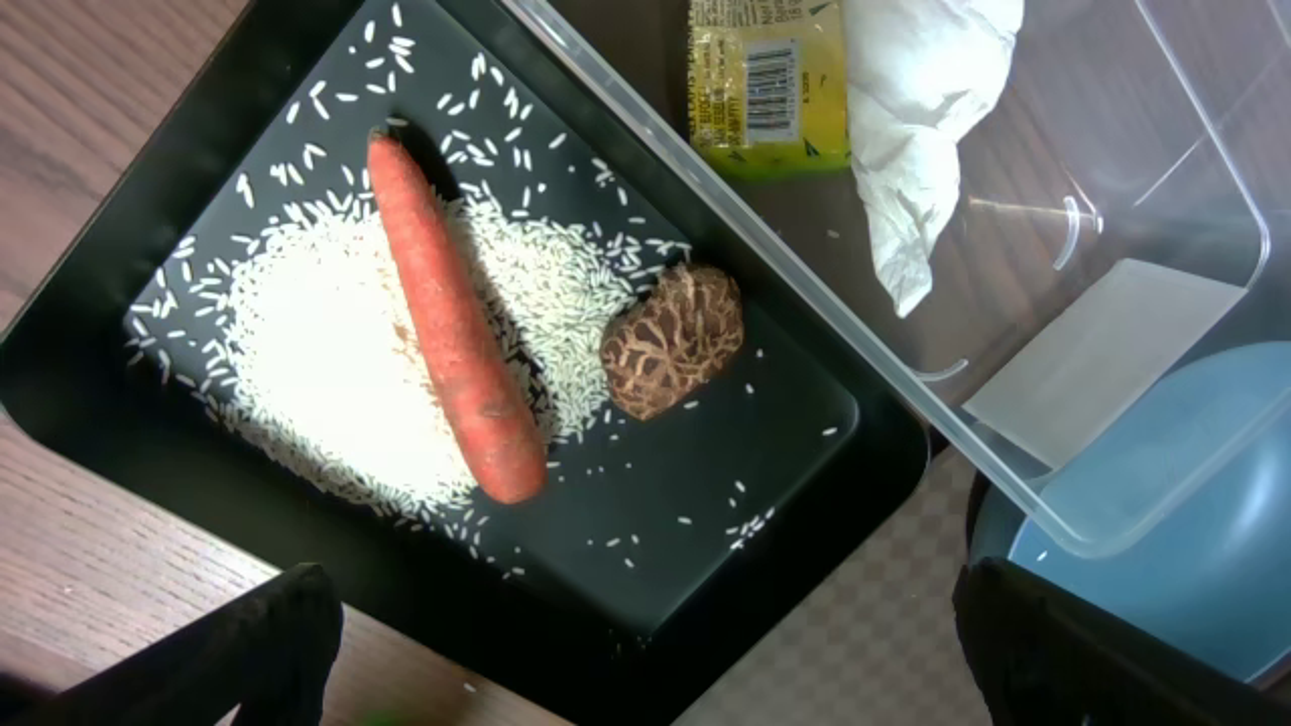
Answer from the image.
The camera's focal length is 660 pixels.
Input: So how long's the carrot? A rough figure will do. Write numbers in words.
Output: thirteen centimetres
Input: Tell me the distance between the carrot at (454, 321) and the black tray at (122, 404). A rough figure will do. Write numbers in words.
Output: twelve centimetres
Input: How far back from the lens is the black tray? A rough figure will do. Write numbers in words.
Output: twenty-three centimetres
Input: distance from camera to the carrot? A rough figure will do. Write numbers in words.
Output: twenty-two centimetres
